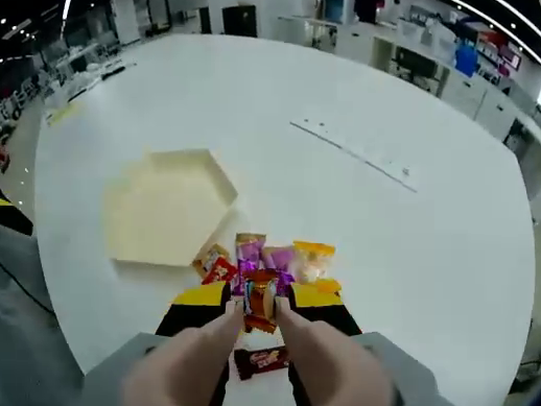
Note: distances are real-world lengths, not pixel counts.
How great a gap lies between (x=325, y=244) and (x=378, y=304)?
106mm

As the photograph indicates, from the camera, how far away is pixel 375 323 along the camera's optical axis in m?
0.216

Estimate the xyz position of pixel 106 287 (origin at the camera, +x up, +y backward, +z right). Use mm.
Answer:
(-122, -226, -222)

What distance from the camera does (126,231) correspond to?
10.75 inches

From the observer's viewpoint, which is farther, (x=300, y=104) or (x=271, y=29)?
(x=271, y=29)

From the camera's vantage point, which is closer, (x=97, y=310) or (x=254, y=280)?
(x=254, y=280)

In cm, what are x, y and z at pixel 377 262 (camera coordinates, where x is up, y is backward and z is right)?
(-8.0, -26.2, 14.2)

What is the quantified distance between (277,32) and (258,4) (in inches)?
18.18

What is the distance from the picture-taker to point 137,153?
382 mm

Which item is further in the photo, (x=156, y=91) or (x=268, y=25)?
(x=268, y=25)

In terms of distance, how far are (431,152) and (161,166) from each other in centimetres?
56.4

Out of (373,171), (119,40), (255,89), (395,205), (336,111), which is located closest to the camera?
(395,205)

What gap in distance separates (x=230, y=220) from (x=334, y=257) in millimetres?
147

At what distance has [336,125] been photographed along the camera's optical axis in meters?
0.437

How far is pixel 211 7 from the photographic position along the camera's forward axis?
2185 millimetres

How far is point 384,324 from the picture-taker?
21.4 cm

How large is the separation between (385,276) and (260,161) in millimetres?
265

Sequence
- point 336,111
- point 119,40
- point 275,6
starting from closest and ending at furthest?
point 336,111, point 275,6, point 119,40

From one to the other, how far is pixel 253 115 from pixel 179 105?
0.677 ft

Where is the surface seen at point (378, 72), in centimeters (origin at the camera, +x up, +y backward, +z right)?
(50.0, -68.2, 43.5)

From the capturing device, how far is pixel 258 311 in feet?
0.381

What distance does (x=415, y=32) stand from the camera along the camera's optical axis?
1.198 meters

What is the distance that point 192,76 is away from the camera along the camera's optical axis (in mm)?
615
